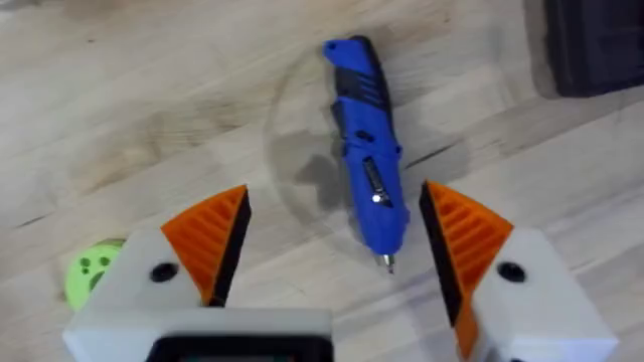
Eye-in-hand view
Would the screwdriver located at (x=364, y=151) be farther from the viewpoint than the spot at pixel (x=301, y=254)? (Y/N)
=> N
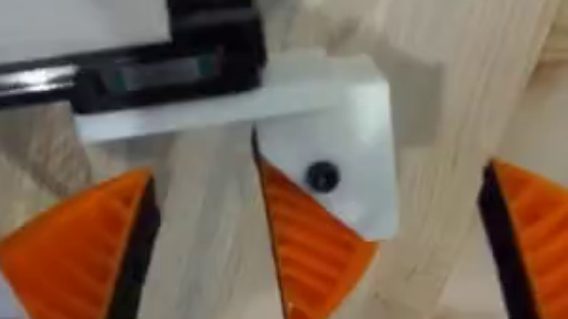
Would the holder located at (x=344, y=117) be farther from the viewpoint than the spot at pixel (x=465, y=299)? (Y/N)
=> N
